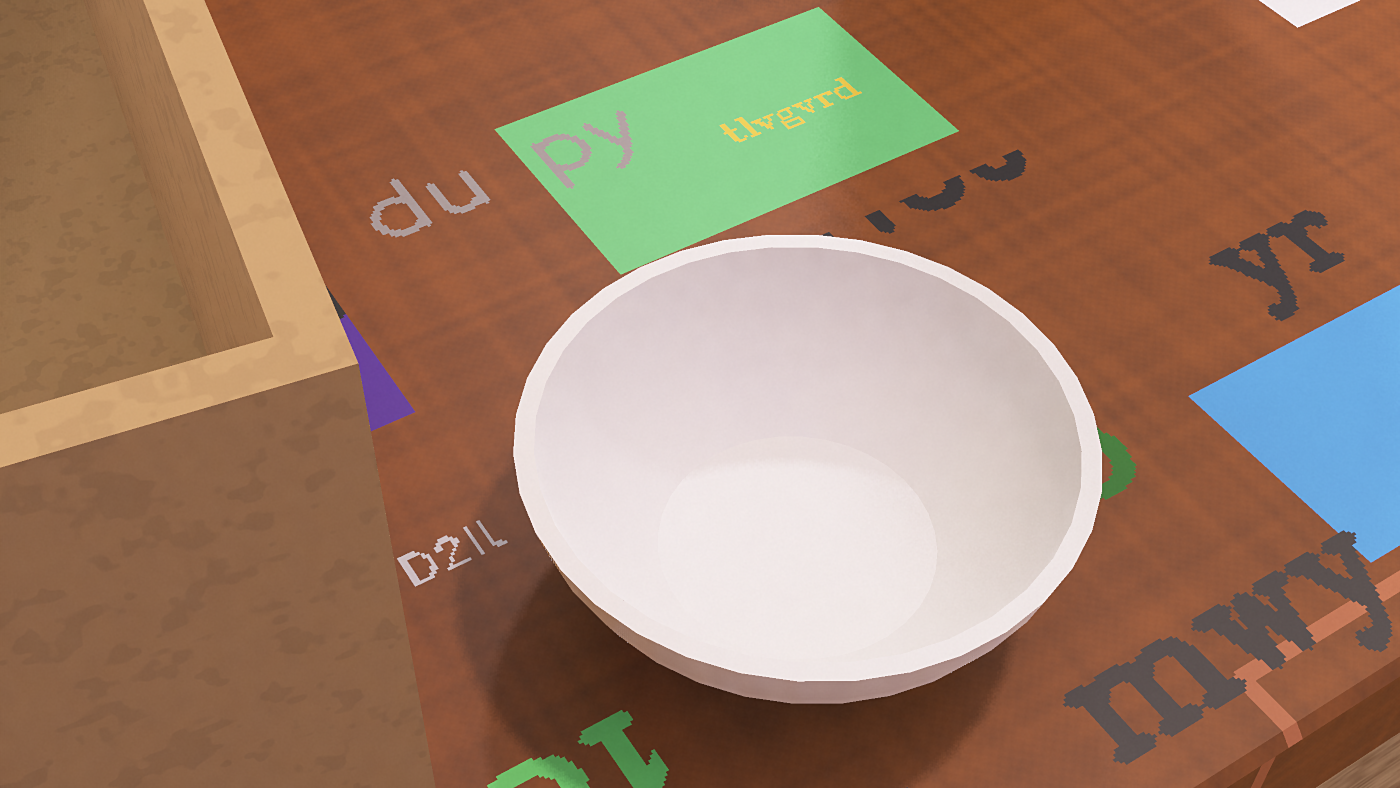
Compute the depth of the bowl at (807, 466) in camera coordinates. Spell it out.
=> Thirty centimetres
The spot at pixel (766, 105) is how far from the camera? Spell it out.
=> Thirty-seven centimetres
The spot at pixel (962, 170) is how far from the camera? Spell it out.
=> Thirty-five centimetres
Tell me the distance from the viewpoint to the spot at pixel (210, 719). Spell it out.
=> Eighteen centimetres
How far away does the spot at pixel (59, 231) sit from the point where this was shot? Spell it out.
=> Thirty-three centimetres
